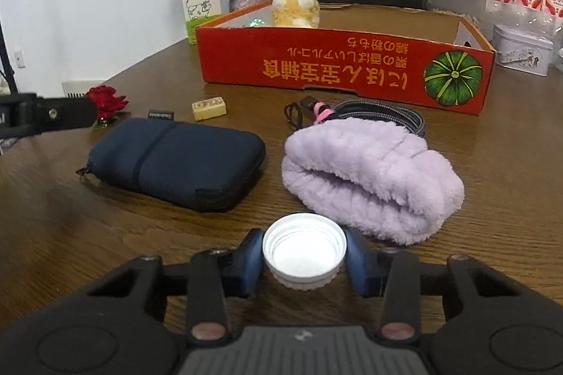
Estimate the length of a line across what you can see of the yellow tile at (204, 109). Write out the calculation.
Physical size ~ 3.2 cm
Opposite edges: (192, 113), (225, 105)
Size in the image = sqrt((225 - 192)**2 + (113 - 105)**2) = 34 px
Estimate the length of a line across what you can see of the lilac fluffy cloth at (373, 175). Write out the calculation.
Physical size ~ 10.2 cm
Opposite edges: (287, 137), (456, 212)
Size in the image = sqrt((456 - 287)**2 + (212 - 137)**2) = 185 px
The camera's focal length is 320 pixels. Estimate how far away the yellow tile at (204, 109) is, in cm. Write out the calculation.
Depth = focal length * physical size / size in the image = 320 * 3.2 / 34 = 30.1 cm
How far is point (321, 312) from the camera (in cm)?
13.8
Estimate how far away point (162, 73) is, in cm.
42.9
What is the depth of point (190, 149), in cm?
20.0
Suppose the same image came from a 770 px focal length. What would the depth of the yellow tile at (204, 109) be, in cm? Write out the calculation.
Depth = focal length * physical size / size in the image = 770 * 3.2 / 34 = 72.5 cm
